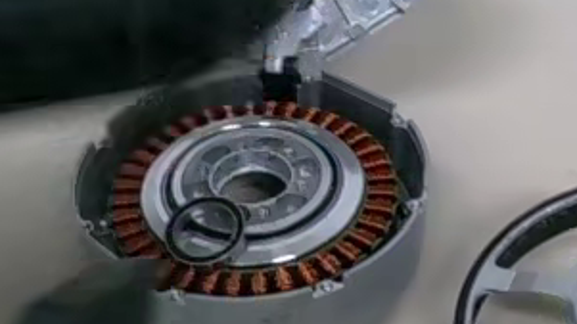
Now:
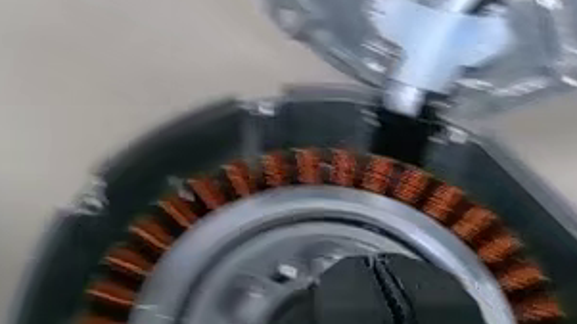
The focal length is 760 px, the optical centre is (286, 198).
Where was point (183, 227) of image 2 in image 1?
[160, 150]
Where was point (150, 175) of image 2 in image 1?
[138, 126]
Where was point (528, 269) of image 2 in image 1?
[360, 133]
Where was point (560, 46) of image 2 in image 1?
[351, 17]
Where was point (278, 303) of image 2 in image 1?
[222, 169]
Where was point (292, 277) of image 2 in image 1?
[227, 157]
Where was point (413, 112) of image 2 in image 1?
[280, 71]
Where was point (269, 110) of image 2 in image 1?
[200, 87]
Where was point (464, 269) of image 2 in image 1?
[324, 137]
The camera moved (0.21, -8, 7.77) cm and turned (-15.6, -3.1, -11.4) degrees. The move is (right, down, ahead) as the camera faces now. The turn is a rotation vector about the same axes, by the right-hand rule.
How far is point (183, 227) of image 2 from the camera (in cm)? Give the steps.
Same point in image 1: (160, 150)
Lens distortion: small
Corrected for the turn = (160, 150) rotated by (15.6, 3.1, 11.4) degrees = (229, -86)
Disparity in y = -86 − 227 = -313 px
Pixels from centre = -86 − 198 = -284 px
Depth = (focal length × move down − pixels from centre × move ahead) / disparity = (760 × (-8) − (-284) × 7.77) / (-313) = (-6080 − (-2206.68)) / (-313) = -3873.32 / (-313) = 12.4 cm
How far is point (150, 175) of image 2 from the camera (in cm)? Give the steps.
Same point in image 1: (138, 126)
Lens distortion: small
Corrected for the turn = (138, 126) rotated by (15.6, 3.1, 11.4) degrees = (211, -117)
Disparity in y = -117 − 175 = -292 px
Pixels from centre = -117 − 198 = -315 px
Depth = (focal length × move down − pixels from centre × move ahead) / disparity = (760 × (-8) − (-315) × 7.77) / (-292) = (-6080 − (-2447.55)) / (-292) = -3632.45 / (-292) = 12.4 cm
